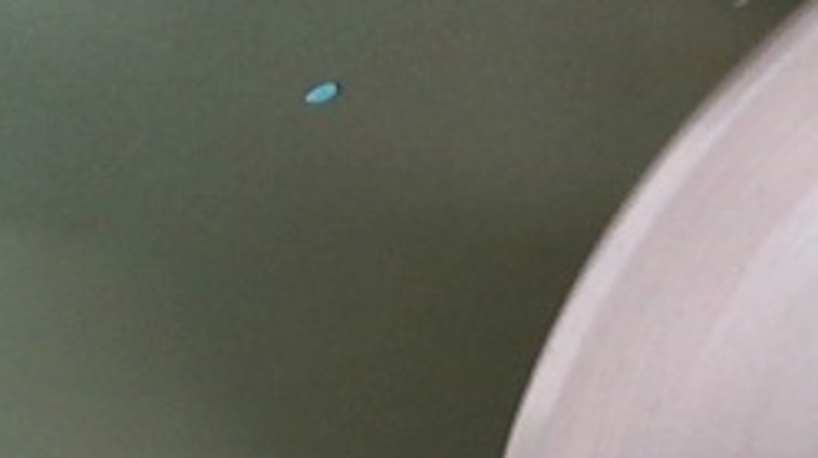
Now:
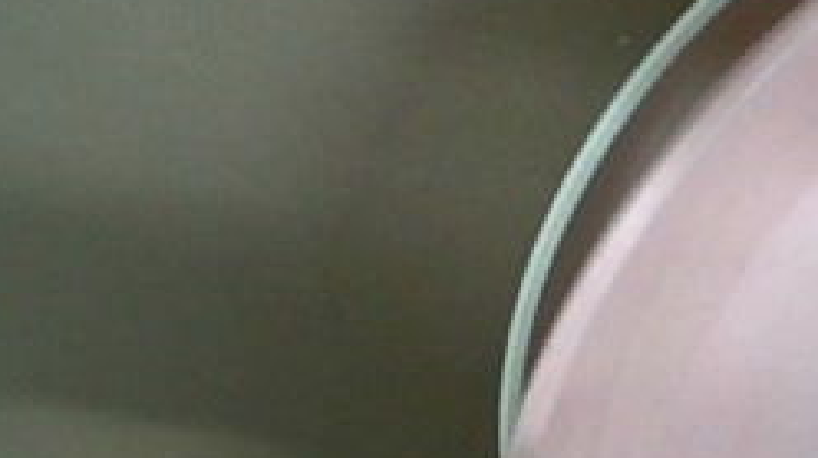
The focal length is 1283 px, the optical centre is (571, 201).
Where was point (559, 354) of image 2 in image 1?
moved
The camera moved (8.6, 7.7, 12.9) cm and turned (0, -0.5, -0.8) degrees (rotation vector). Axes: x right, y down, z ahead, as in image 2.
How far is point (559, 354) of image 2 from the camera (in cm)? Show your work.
In image 1: it moved, so can't triangulate
Depth by eye ≈ 13.4 cm
